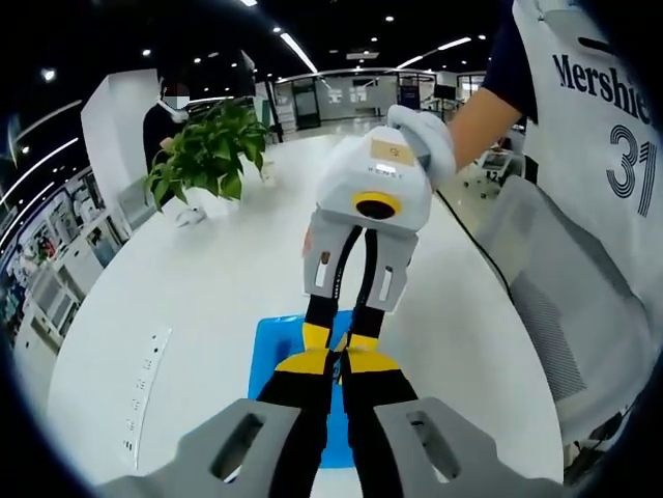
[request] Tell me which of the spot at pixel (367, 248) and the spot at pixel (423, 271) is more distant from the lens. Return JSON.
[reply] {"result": "spot at pixel (423, 271)"}
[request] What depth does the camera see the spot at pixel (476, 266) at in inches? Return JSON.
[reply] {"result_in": 12.9}
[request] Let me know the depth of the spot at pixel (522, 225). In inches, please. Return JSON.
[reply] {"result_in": 11.1}
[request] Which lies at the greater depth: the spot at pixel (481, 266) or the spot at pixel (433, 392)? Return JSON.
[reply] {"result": "spot at pixel (481, 266)"}
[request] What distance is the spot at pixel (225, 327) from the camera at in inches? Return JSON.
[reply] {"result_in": 11.6}
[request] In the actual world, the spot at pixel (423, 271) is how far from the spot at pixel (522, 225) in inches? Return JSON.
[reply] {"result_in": 8.4}
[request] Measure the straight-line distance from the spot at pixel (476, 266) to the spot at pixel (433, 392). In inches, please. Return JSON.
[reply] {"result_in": 9.3}
